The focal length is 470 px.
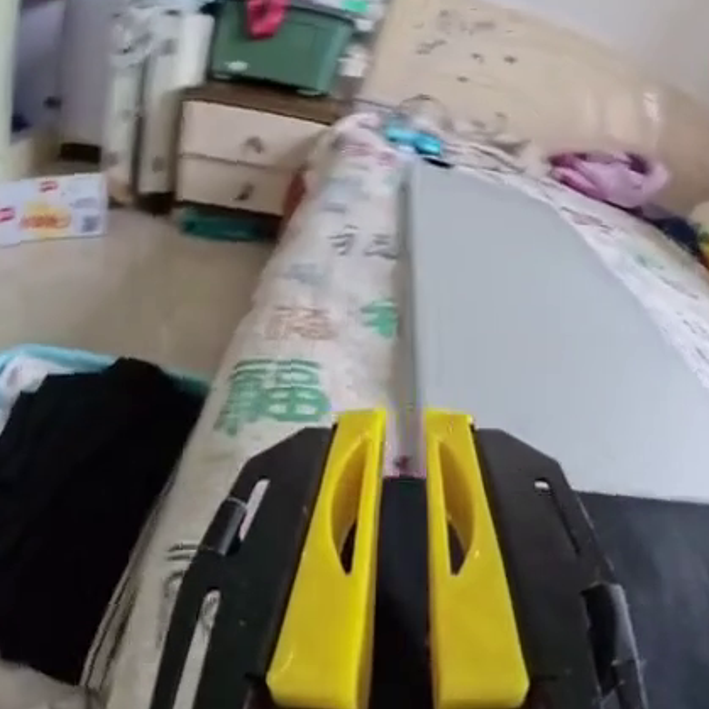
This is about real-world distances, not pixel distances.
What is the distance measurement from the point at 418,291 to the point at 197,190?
4.750 ft

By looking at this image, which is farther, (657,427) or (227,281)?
(227,281)

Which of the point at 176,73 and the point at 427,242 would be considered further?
the point at 176,73

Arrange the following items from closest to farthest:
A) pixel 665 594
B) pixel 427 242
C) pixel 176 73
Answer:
pixel 665 594 → pixel 427 242 → pixel 176 73

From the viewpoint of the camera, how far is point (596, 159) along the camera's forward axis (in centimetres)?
192.0

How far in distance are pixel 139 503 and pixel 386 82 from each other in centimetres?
203.4

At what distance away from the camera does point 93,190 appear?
159.4cm

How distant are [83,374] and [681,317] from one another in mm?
1188

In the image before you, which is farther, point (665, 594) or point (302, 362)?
point (302, 362)

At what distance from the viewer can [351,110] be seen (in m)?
1.770

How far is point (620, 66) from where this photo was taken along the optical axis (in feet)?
6.057

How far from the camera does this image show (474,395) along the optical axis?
473 mm

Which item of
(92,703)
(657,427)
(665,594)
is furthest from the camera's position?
(657,427)

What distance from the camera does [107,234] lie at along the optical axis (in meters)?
1.713

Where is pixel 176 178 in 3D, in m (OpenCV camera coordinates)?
(-0.725, -0.716, 1.811)

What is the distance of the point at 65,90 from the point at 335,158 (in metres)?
1.882

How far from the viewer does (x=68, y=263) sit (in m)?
1.521

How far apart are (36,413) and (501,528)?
0.705m

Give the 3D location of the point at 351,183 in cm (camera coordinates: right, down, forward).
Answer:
(-1.3, -39.3, 106.4)

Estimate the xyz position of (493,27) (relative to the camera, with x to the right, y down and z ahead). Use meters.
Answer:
(0.580, -1.492, 1.820)

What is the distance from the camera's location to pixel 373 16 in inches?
65.09

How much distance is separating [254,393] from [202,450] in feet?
0.255

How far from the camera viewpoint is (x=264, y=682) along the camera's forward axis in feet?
0.195
